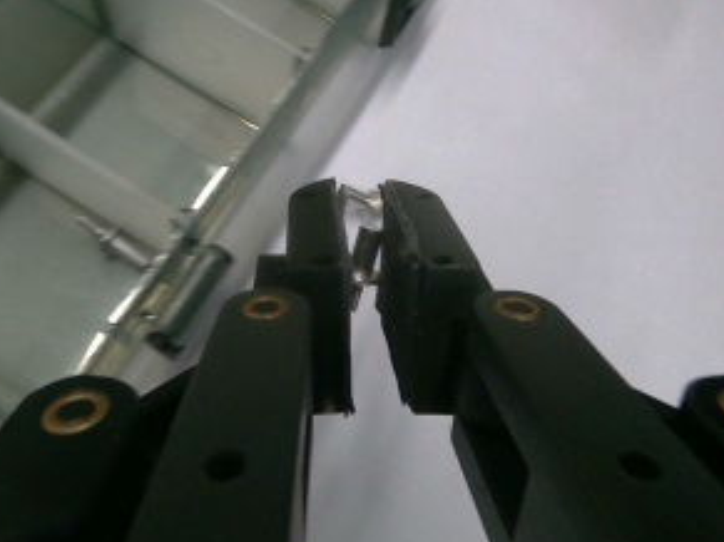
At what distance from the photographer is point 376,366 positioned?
6.00 inches

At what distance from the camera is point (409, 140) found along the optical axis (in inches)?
6.90

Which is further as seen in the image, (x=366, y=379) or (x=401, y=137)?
(x=401, y=137)

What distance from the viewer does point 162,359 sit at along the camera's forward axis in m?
0.139

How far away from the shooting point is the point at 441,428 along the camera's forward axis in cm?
15.2

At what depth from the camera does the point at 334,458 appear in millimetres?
143

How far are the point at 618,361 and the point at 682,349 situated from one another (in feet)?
0.082

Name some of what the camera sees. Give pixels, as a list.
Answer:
- compartment box (36, 165)

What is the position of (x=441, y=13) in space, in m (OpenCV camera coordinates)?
(0.028, -0.091, 0.193)

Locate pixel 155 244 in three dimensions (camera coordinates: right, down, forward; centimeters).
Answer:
(-5.4, -0.7, 13.8)

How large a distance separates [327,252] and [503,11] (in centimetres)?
16.1

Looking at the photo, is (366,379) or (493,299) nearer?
(493,299)

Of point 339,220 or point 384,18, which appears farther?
point 384,18

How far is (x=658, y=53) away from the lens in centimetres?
21.2

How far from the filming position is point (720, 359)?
18.1 centimetres

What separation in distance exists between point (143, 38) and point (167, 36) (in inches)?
0.49

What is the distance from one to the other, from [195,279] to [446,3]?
5.60 inches

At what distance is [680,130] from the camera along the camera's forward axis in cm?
20.5
